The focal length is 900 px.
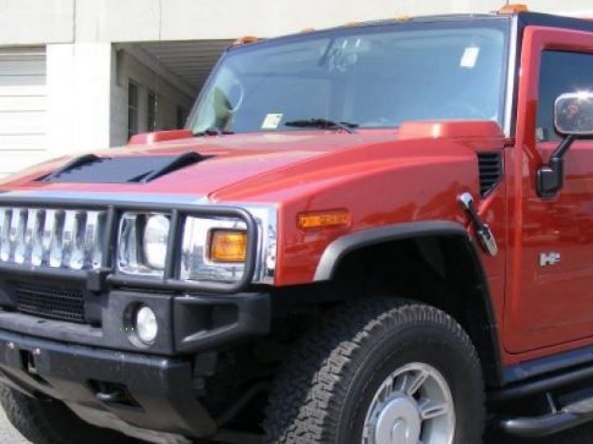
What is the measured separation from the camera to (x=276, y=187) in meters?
3.01

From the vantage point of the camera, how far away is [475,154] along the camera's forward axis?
3609 millimetres

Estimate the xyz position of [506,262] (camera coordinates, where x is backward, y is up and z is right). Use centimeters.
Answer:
(-372, -17, 88)

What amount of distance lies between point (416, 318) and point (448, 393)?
1.20ft

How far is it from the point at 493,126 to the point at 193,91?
1587cm

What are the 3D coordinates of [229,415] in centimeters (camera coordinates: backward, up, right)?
(-324, -70, -24)

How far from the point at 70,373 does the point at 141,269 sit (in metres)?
0.46

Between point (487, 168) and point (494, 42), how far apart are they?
2.10 feet

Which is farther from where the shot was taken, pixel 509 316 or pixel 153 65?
pixel 153 65

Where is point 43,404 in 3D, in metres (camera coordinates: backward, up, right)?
(-4.18, -0.83, -1.15)

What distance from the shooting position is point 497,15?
158 inches

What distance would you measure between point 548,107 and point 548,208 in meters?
0.48

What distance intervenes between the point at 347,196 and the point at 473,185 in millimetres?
707

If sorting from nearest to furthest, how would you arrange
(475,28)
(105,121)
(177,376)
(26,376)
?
(177,376) < (26,376) < (475,28) < (105,121)

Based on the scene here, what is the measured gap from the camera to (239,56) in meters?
4.92

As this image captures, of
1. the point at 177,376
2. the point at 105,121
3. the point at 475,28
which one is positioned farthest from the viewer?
the point at 105,121

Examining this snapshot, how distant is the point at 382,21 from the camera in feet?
14.5

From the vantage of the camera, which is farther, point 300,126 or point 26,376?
point 300,126

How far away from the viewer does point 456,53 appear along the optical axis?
13.3 ft

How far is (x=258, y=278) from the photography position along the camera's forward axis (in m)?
2.88

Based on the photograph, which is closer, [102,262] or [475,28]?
[102,262]

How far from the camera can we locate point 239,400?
330 cm

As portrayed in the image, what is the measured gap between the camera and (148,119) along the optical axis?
16.5 meters
